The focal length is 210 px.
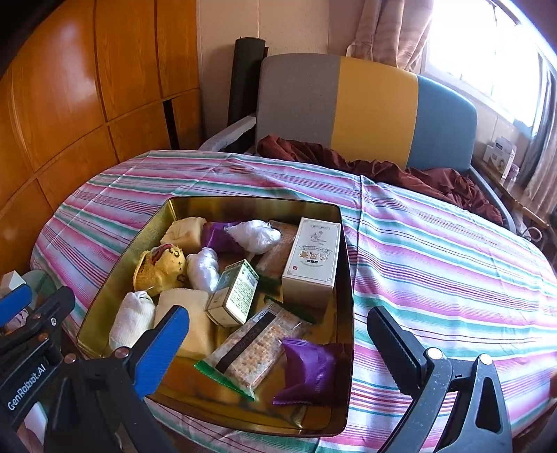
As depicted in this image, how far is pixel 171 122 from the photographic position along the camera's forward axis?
940 millimetres

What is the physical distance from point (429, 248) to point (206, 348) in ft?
1.197

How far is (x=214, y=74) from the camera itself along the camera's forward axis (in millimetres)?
992

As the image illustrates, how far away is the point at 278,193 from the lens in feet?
1.287

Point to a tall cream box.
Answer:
(311, 260)

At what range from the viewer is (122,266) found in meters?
0.224

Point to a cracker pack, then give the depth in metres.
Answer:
(254, 348), 0.169 metres

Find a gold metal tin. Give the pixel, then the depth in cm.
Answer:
(344, 279), 21.3 cm

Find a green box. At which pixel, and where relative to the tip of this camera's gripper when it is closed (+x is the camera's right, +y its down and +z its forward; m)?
[235,296], offset (-0.040, 0.013, 0.065)

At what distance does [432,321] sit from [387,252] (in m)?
0.129

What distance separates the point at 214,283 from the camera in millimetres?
219

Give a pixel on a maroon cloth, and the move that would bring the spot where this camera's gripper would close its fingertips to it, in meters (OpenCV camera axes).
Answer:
(400, 171), offset (0.306, -0.217, 0.319)

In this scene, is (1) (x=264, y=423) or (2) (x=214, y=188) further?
(2) (x=214, y=188)

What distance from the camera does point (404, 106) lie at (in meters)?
0.679

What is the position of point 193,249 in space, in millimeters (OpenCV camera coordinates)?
(-113, 8, 272)

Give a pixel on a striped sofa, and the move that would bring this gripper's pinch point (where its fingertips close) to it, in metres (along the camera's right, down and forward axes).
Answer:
[376, 105], offset (0.433, -0.644, 0.593)

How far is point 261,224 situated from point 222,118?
1.278 metres

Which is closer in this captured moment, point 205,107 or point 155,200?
point 155,200

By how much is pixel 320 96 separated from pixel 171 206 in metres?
0.836

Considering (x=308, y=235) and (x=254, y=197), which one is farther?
(x=254, y=197)

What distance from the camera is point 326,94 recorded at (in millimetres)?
767

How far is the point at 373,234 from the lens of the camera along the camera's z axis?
0.324 meters

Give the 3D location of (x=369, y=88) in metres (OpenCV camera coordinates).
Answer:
(0.403, -0.680, 0.693)
